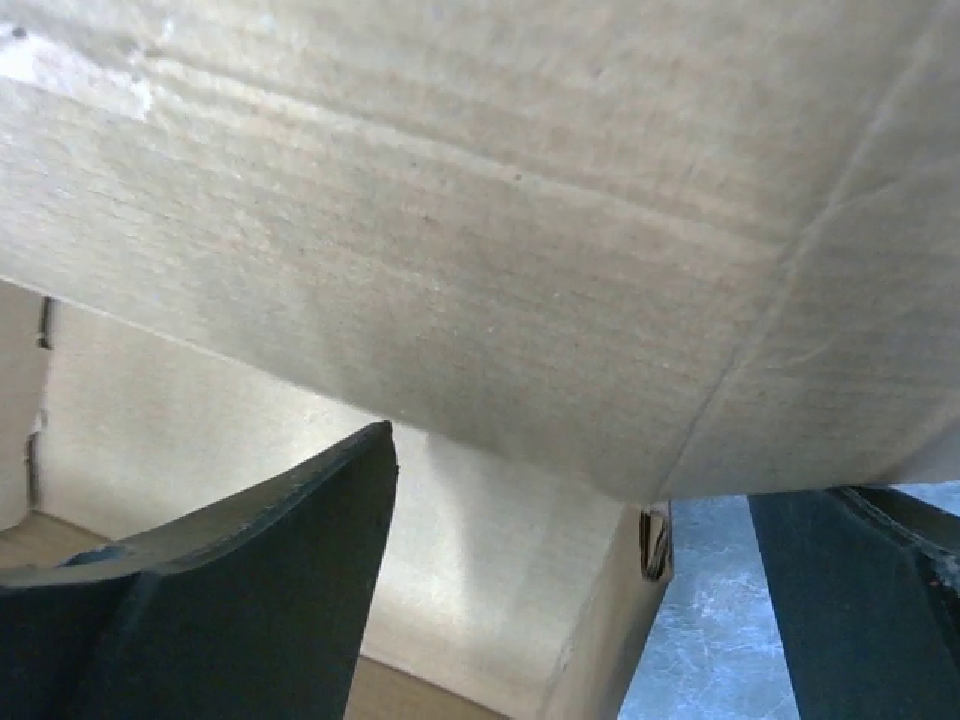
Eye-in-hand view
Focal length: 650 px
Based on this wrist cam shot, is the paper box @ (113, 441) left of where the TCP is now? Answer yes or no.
Yes.
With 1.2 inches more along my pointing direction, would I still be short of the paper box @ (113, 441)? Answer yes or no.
No.
